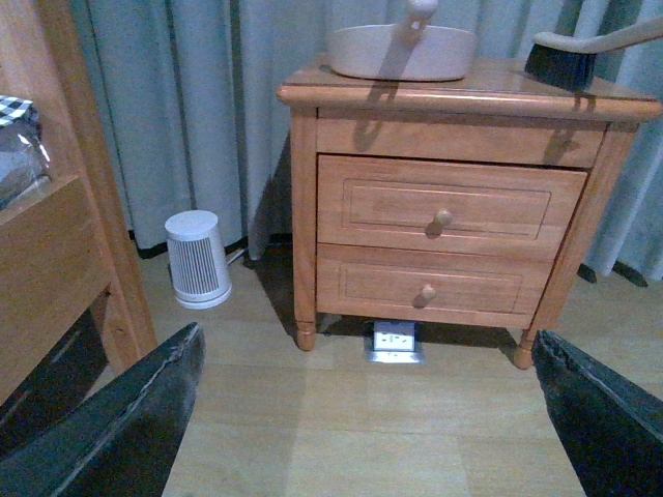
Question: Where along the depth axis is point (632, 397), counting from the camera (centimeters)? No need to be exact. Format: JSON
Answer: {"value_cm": 8}

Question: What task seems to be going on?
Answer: The gripper seems to be moving through or inspecting a room, with its open jaws facing a wooden chest of drawers and nothing held.

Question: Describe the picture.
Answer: A wooden chest of drawers with a round white object on top stands before blue-grey curtains, with a white cylindrical device on the floor to its left and dark gripper fingers in the foreground.

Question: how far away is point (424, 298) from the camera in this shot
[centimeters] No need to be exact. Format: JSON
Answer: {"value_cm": 73}

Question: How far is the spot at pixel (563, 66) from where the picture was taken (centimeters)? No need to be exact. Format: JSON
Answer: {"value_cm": 60}

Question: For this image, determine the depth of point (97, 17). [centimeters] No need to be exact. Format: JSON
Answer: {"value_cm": 78}

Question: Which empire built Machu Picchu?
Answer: The Inca Empire

